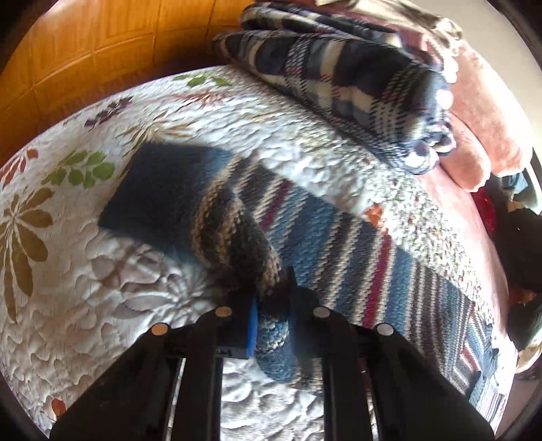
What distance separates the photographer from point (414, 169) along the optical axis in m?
0.263

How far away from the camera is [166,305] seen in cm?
12.0

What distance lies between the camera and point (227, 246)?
119 millimetres

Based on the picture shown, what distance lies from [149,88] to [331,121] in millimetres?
305

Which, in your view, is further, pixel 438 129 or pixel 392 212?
pixel 392 212

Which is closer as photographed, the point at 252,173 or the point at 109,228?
the point at 109,228

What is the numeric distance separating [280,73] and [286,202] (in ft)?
0.724

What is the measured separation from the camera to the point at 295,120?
0.832ft

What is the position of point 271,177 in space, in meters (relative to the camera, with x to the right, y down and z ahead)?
(-0.001, -0.042, 0.187)

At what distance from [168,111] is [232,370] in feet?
0.918

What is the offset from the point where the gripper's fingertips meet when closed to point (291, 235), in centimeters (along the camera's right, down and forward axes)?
(1.5, -2.5, 3.2)

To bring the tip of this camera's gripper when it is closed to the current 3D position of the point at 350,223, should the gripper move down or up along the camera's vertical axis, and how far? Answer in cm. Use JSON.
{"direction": "up", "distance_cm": 3.5}

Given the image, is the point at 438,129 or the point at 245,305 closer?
the point at 245,305

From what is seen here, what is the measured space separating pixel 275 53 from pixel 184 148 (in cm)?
21.3

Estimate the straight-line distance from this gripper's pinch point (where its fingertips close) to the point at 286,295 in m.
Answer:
0.026

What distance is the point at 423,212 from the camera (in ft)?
0.850

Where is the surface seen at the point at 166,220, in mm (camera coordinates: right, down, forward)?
(-76, -2, 135)

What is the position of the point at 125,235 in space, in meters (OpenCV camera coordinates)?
(-0.114, 0.010, 0.132)

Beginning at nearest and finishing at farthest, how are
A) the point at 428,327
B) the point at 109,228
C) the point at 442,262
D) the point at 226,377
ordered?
the point at 226,377
the point at 109,228
the point at 428,327
the point at 442,262

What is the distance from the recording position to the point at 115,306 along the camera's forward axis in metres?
0.105

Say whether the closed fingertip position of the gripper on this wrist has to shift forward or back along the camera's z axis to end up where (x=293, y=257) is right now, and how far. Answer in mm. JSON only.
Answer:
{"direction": "forward", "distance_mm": 24}

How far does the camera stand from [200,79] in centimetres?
28.8

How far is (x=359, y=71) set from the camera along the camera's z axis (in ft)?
0.561

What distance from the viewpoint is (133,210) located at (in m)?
0.137

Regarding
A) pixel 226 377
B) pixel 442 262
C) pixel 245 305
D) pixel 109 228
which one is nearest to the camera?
pixel 245 305

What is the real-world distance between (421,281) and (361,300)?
0.320ft

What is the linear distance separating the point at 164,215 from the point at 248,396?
0.458 feet
